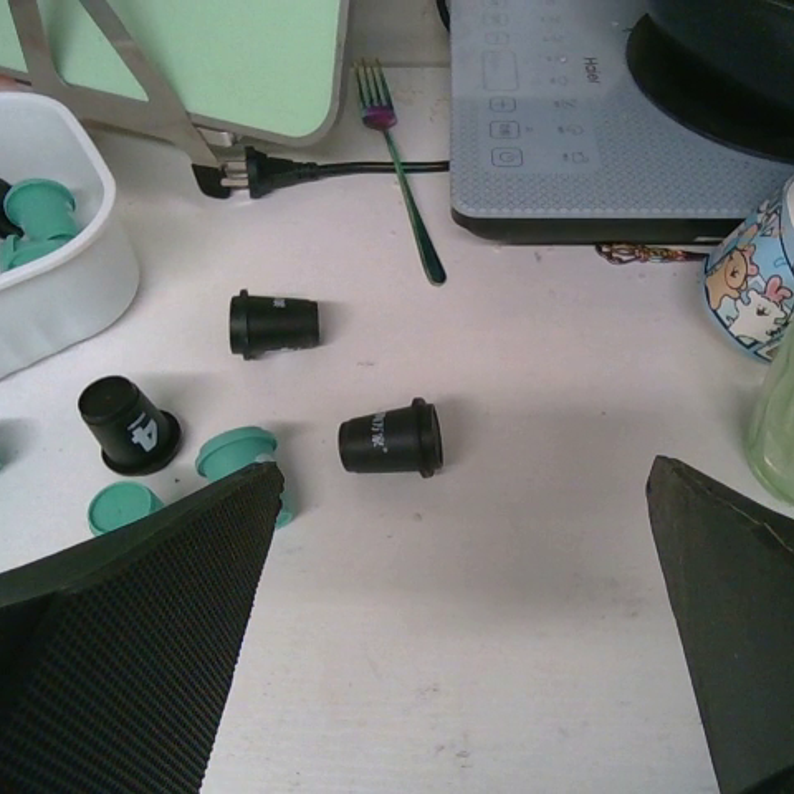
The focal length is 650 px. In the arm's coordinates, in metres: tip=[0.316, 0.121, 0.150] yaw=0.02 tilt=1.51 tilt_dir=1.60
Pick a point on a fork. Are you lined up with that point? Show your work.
Fork: at (377, 106)
Going straight down, the gripper lands at: (461, 651)
Error right in the image ≈ -0.062 m
Error up in the image ≈ 0.368 m
Image right, in the arm's axes = (cos(yaw), sin(yaw)) = (cos(0.02), sin(0.02)) = (1.000, 0.020)
Image up, in the arm's axes = (-sin(yaw), cos(yaw)) = (-0.020, 1.000)
Move = error right × image right + error up × image up = -0.062 × (1.000, 0.020) + 0.368 × (-0.020, 1.000) = (-0.069, 0.367) m
New position = tip + move = (0.316, 0.121) + (-0.069, 0.367) = (0.247, 0.488) m
Length of the move = √((-0.069)² + 0.367²) = 0.373 m
Lined up (within 0.02 m)? 0.373 ≥ 0.02, so no
